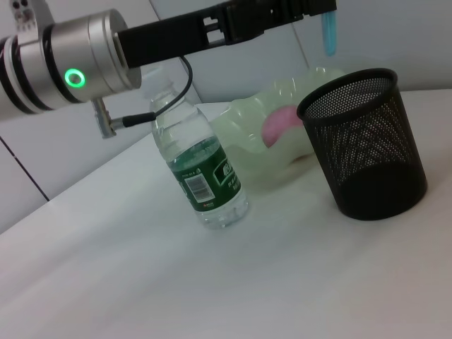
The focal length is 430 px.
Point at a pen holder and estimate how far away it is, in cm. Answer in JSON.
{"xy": [355, 120], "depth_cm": 32.3}
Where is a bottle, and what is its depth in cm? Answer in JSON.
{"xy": [191, 148], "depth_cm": 42.0}
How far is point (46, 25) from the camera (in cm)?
33.5
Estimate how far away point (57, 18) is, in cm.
82.7
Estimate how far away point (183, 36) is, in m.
0.31
